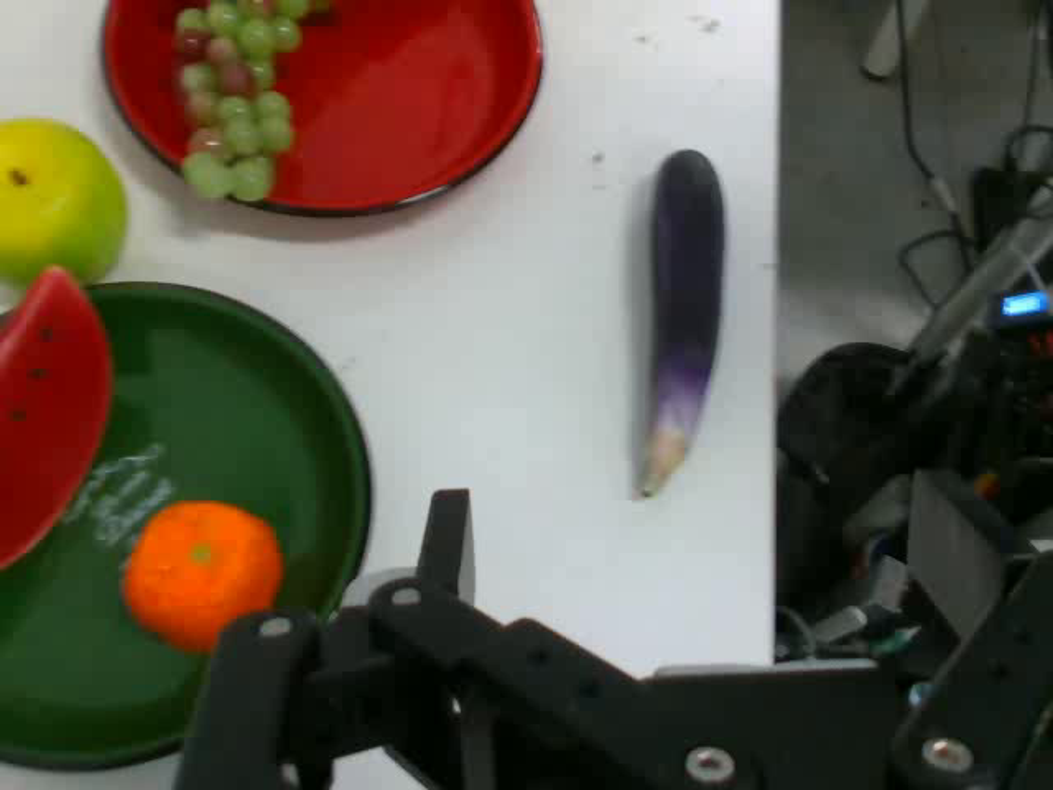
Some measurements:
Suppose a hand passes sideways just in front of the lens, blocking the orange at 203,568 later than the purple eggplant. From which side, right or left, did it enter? right
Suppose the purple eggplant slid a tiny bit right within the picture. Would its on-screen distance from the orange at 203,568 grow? yes
